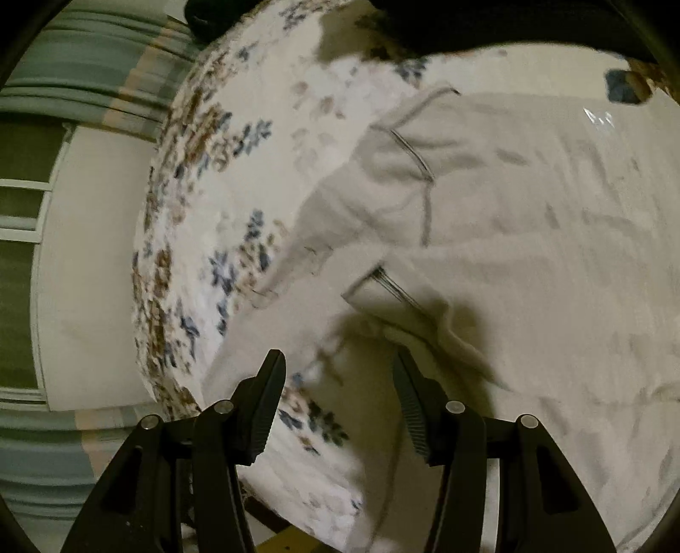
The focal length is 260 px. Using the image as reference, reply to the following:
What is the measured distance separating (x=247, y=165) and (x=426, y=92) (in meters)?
0.245

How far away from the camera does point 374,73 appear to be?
19.3 cm

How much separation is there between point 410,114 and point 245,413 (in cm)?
21.3

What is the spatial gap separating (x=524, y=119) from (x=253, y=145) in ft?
1.052

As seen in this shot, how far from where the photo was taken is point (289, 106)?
0.268m

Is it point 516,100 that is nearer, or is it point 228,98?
point 516,100

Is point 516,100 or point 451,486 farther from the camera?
point 516,100

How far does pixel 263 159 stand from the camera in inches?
11.30

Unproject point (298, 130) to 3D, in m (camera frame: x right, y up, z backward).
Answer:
(-0.044, 0.174, -0.251)

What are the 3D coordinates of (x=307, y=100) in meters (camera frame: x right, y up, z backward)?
(-0.036, 0.221, -0.250)

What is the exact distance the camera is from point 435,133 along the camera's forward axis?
147 millimetres

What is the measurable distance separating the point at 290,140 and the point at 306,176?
0.213 ft

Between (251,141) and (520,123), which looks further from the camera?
(251,141)

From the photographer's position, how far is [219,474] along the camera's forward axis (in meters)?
0.048

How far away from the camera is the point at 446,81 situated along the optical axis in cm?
14.9

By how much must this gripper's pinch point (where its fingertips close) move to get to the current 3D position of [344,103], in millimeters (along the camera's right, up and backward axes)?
(5, 220, -85)

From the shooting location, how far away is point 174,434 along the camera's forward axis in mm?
65

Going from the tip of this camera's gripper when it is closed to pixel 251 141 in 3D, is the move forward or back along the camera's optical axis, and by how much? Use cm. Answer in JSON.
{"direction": "forward", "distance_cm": 18.3}

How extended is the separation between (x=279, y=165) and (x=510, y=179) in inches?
9.19

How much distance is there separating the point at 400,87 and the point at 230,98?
0.402m

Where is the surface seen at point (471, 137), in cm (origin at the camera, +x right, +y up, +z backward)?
(8.6, 9.8, -13.4)

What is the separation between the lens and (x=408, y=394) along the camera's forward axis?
94mm

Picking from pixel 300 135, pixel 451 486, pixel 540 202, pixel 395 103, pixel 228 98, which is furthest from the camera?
pixel 228 98

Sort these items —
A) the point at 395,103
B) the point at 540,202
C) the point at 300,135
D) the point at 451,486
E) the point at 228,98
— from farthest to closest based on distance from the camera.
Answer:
the point at 228,98 → the point at 300,135 → the point at 395,103 → the point at 540,202 → the point at 451,486

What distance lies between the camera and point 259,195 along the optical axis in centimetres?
28.3

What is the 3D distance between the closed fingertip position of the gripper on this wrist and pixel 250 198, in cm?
24.6

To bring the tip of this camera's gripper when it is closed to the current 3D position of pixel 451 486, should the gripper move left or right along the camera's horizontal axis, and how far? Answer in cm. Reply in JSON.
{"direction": "right", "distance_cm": 2.6}
